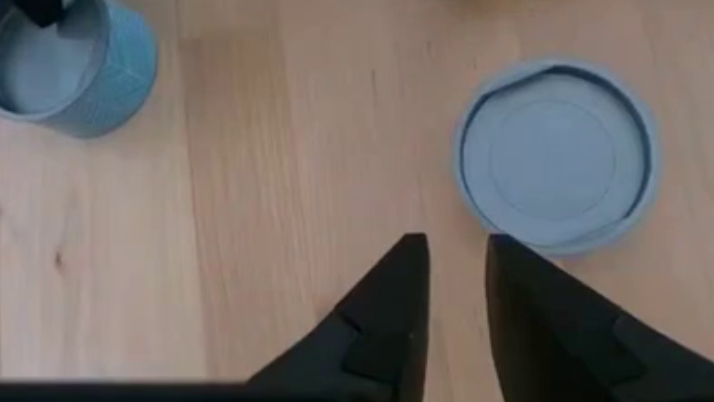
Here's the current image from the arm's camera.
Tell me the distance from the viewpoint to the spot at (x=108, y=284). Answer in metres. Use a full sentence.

Looking through the camera, the spot at (x=108, y=284) is about 0.251 metres away.

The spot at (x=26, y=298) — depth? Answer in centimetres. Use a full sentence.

The range from the camera to the spot at (x=26, y=298) is 26.2 centimetres.

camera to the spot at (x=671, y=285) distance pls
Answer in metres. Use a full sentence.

The range from the camera to the spot at (x=671, y=285) is 0.194 metres.

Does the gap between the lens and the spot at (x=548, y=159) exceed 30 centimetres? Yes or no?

No

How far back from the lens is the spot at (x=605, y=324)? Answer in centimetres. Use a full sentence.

The distance from the camera to the spot at (x=605, y=324) is 6.7 centimetres.

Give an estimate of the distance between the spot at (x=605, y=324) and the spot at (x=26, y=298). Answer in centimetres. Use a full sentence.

The 3D distance between the spot at (x=605, y=324) and the spot at (x=26, y=298) comes to 25.8 centimetres.

